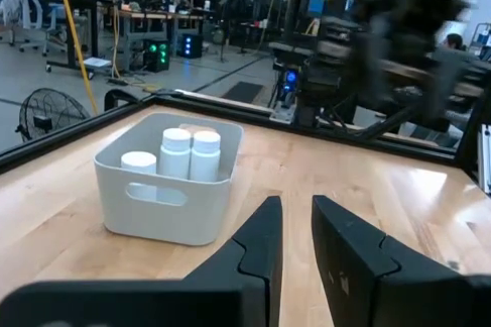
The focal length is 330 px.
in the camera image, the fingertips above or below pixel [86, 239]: above
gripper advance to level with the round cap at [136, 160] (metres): 0.221
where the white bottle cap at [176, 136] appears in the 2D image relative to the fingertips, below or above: above
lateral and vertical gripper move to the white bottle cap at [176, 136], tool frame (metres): left: 0.126, then down: 0.076
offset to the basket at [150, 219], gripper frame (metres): left: 0.126, then down: 0.125, then forward: 0.190
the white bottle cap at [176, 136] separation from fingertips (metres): 0.345
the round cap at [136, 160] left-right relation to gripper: left
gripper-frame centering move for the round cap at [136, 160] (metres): left: 0.145, then down: 0.074
